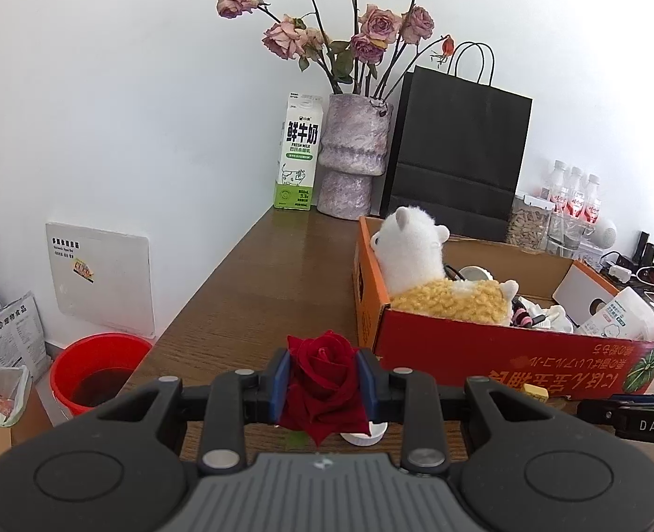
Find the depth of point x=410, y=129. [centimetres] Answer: 61.6 cm.
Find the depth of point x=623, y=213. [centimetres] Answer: 72.1 cm.
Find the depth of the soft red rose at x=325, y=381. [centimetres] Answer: 13.1 cm.
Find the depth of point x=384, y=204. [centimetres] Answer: 68.7 cm.
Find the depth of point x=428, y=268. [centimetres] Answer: 25.7 cm.
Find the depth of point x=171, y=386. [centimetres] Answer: 8.7 cm.
